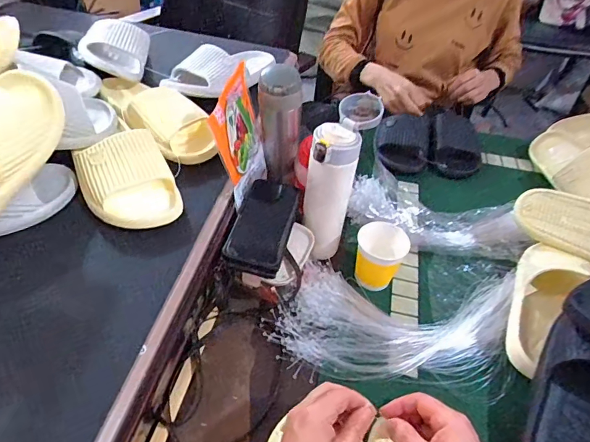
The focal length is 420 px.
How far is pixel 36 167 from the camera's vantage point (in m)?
0.487

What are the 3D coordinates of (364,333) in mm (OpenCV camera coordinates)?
(92, 149, 564)

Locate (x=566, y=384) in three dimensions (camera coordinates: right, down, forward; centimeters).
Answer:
(30.6, 18.4, 47.7)

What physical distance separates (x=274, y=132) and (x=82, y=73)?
339 mm

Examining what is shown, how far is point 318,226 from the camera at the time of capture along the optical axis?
23.74 inches

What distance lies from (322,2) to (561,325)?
2.042 meters

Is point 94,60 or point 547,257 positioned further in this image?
point 94,60

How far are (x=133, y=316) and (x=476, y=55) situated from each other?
96.4 centimetres

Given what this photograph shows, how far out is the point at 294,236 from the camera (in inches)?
23.59

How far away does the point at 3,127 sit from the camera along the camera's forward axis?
1.521ft

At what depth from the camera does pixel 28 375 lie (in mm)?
400

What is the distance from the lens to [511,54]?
3.444ft

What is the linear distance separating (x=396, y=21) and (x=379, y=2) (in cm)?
6.6

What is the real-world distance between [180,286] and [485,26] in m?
0.935

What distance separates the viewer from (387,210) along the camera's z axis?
67.9 centimetres

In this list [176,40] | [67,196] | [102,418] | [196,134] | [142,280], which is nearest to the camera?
[102,418]

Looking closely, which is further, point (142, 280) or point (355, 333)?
point (355, 333)

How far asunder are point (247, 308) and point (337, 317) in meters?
0.124

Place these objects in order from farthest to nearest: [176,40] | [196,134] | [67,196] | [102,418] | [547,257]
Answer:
1. [176,40]
2. [196,134]
3. [547,257]
4. [67,196]
5. [102,418]

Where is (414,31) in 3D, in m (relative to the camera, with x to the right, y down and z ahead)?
(0.281, -0.447, 0.997)

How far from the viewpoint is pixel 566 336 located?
494 millimetres

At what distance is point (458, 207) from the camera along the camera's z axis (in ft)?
2.633

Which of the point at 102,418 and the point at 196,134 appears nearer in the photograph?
the point at 102,418
